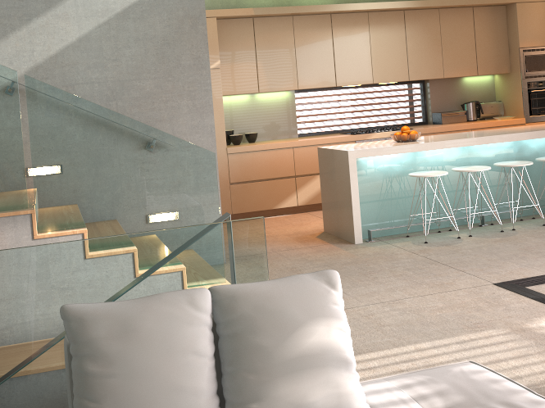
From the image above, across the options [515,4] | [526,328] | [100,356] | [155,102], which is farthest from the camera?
[515,4]

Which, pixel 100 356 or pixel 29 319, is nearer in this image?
pixel 100 356

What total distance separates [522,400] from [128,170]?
3.18m

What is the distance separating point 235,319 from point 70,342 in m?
0.53

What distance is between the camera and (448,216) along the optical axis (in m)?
6.99

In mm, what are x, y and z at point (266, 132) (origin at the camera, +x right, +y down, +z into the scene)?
(-75, -938, 9469)

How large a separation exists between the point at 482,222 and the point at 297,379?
217 inches

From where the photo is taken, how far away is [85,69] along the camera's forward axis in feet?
20.1

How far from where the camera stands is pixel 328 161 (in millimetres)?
7477

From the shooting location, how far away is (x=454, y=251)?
6530mm

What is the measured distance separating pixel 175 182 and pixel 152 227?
0.35 metres

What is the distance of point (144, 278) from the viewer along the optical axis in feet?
9.87

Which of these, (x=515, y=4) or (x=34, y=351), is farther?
(x=515, y=4)

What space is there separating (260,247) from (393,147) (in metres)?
4.21

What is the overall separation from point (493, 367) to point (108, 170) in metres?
2.72

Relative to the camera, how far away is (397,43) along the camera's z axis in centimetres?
946

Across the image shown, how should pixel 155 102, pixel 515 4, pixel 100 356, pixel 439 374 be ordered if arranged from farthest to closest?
pixel 515 4 > pixel 155 102 > pixel 439 374 > pixel 100 356

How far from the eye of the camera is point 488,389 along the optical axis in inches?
106

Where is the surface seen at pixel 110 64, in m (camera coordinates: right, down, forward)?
(-1.42, -1.21, 6.18)

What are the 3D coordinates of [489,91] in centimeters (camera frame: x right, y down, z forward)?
(313, -162, 1041)

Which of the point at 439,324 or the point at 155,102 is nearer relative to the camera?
the point at 439,324

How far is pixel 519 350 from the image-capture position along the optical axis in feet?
13.6

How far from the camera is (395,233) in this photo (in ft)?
24.3
